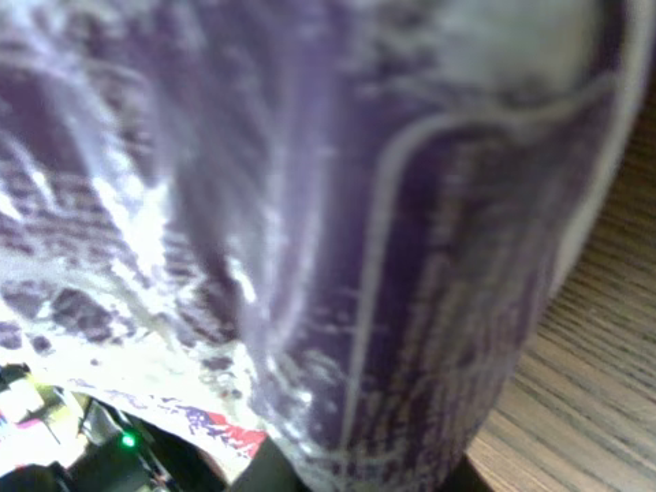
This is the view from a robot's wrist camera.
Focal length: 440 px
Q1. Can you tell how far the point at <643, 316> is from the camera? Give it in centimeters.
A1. Roughly 6.8cm from the viewpoint.

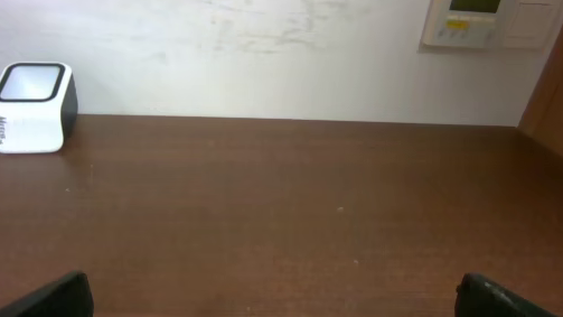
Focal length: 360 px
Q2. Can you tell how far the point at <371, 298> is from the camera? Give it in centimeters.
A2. Roughly 31.3cm from the viewpoint.

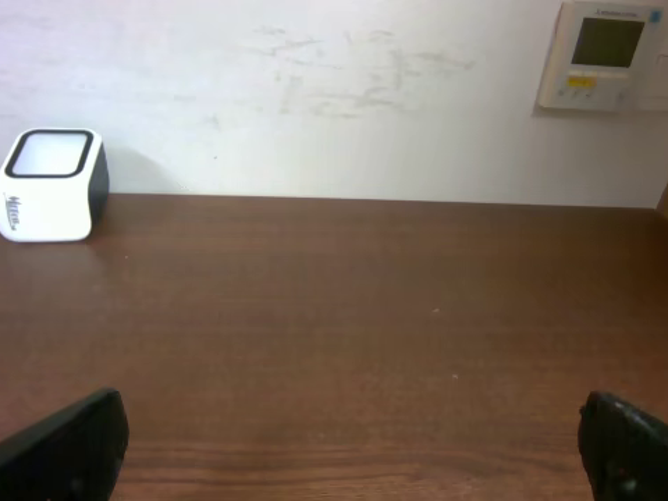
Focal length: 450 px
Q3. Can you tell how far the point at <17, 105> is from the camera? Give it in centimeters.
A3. Roughly 55.1cm from the viewpoint.

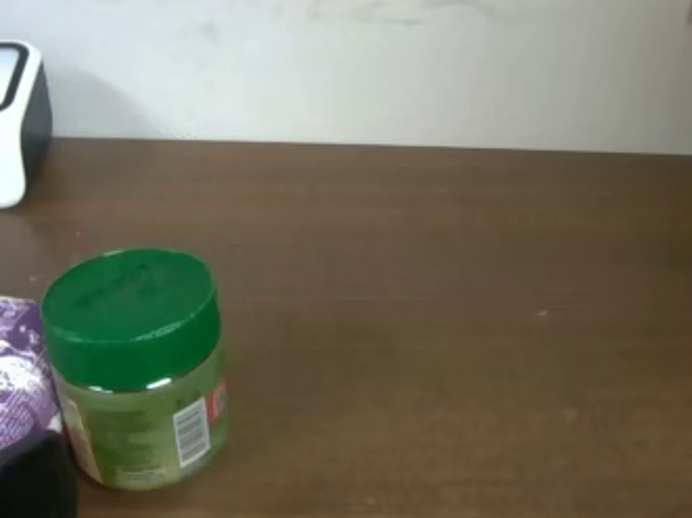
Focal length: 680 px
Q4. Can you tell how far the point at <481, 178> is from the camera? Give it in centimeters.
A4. Roughly 58.2cm from the viewpoint.

